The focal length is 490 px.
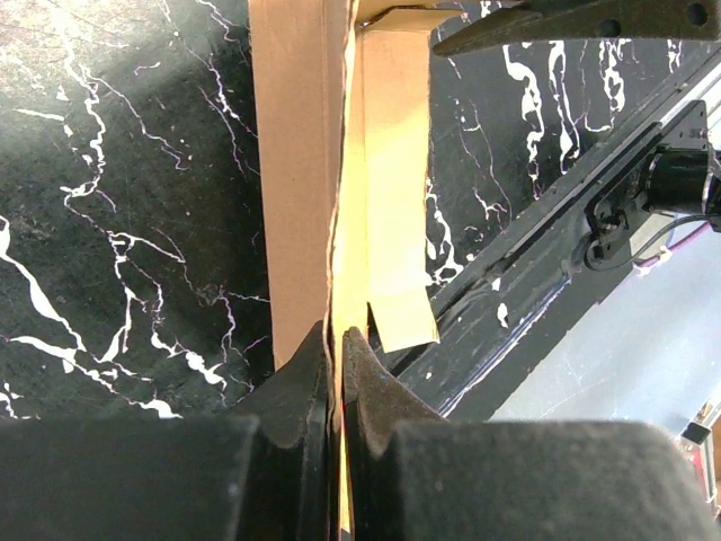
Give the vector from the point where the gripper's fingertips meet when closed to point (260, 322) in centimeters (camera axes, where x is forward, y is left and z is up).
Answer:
(15.2, 5.5, -1.3)

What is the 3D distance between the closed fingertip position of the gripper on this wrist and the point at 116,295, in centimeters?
15.6

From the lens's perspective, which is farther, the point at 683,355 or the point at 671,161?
the point at 683,355

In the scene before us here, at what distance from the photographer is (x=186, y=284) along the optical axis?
10.57 inches

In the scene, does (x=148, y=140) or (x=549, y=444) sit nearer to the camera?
(x=549, y=444)

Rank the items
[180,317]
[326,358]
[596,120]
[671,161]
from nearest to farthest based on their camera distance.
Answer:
1. [326,358]
2. [180,317]
3. [596,120]
4. [671,161]

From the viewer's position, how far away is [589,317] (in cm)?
51.4

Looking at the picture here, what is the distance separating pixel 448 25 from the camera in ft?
1.065

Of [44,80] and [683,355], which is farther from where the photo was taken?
[683,355]

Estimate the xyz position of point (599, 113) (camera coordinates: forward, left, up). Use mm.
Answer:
(438, -212, 140)

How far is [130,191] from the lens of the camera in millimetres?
241

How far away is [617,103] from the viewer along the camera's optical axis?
17.65 inches

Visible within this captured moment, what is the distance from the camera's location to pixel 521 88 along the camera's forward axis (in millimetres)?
375

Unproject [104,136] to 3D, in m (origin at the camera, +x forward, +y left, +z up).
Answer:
(0.228, 0.123, 0.064)

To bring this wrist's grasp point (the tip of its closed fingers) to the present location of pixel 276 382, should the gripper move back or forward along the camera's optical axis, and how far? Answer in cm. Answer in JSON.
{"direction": "back", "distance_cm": 5.5}

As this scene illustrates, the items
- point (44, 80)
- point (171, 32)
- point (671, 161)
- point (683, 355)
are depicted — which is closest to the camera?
point (44, 80)

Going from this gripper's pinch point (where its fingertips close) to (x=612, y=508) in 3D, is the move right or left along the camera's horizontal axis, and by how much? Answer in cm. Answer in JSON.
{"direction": "right", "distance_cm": 2.3}

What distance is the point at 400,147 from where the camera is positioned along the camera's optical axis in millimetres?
308

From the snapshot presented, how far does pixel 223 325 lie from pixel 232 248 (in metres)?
0.047

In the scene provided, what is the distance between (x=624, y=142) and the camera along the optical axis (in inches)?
18.53

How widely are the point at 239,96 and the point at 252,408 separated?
0.217 metres

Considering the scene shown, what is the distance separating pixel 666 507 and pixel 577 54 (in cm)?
44.5

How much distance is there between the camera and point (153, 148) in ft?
0.793

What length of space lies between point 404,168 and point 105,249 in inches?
7.17

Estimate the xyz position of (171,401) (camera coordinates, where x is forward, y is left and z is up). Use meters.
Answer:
(0.281, 0.111, -0.077)

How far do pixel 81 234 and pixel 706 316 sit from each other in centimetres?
77.0

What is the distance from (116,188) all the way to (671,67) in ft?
1.698
